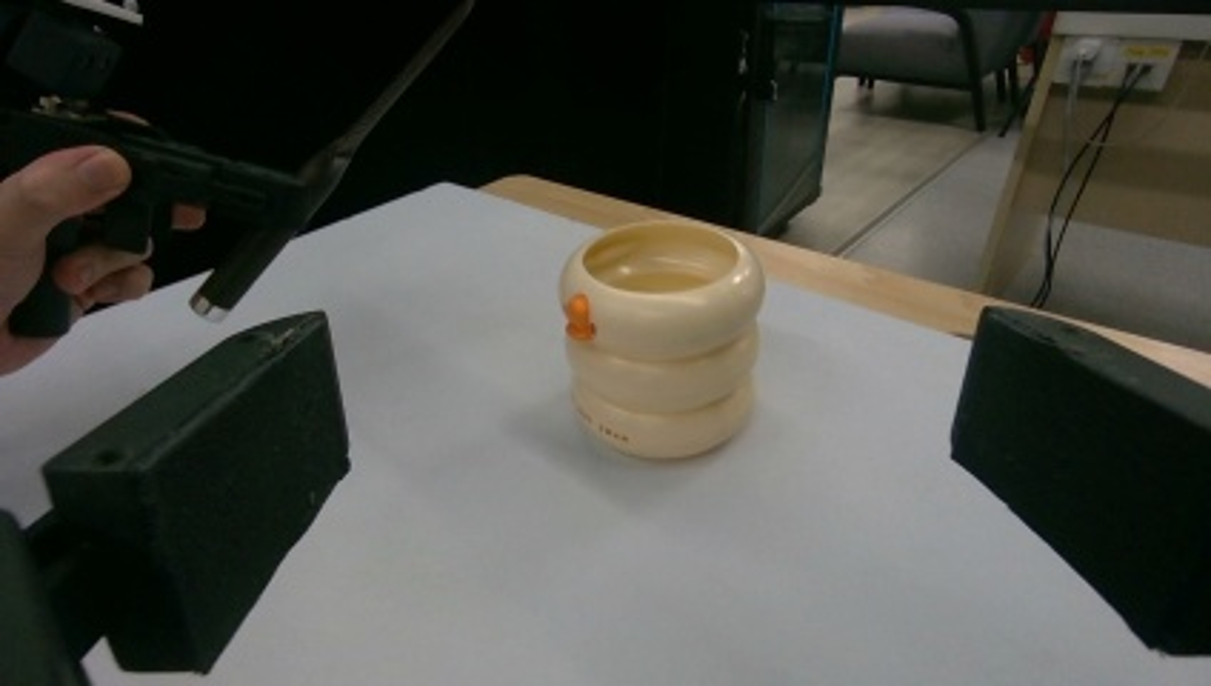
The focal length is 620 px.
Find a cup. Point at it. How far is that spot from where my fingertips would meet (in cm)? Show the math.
Where the fingertips would meet: at (653, 378), depth ~ 11.2 cm
Cup: at (661, 338), depth ~ 28.1 cm
Ahead = object depth - fingertip depth = 28.1 - 11.2 = 16.9 cm
Right of the fingertips ~ 1.7 cm
Down from the fingertips ~ -0.8 cm
Total distance = sqrt(ahead**2 + right**2 + down**2) = sqrt(16.9**2 + 1.7**2 + (-0.8)**2) = 17.0 cm
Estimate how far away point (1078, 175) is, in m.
1.254
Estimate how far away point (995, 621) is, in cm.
24.7
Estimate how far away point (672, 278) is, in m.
0.347
